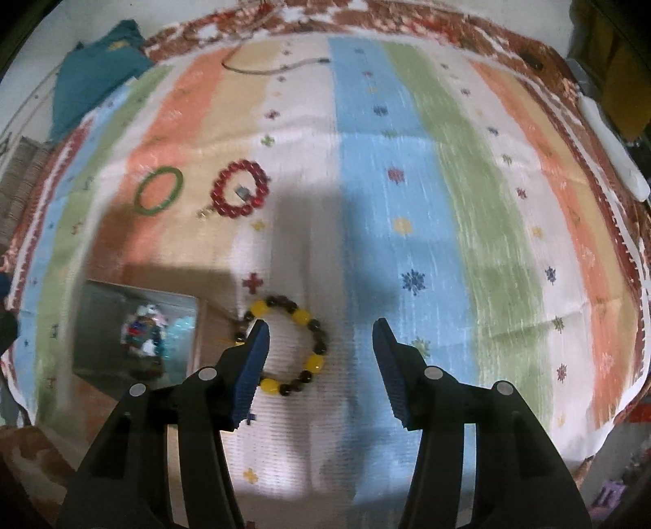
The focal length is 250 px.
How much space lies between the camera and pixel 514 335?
0.186m

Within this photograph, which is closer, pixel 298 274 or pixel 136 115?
pixel 298 274

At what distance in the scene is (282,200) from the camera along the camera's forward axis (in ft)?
0.783

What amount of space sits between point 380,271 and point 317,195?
3.78 inches

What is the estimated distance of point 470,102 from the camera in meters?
0.307

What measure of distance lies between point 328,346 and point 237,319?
0.265 feet

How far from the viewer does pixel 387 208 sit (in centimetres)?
23.3

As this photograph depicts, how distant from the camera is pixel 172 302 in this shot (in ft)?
0.578

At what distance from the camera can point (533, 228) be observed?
228 millimetres

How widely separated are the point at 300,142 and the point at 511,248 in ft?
0.872

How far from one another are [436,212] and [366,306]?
122 mm

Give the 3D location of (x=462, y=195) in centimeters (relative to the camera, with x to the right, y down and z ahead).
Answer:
(15.2, -7.9, 24.0)

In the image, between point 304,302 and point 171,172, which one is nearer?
point 304,302

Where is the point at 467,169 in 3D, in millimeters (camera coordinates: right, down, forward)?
(172, -118, 252)

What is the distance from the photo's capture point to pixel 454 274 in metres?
0.210

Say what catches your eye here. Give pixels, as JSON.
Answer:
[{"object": "green bangle", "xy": [160, 190]}, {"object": "silver metal tin", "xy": [102, 326]}, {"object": "red bead bracelet", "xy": [241, 194]}]

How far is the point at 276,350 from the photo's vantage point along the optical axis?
0.190m

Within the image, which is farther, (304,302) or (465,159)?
(465,159)
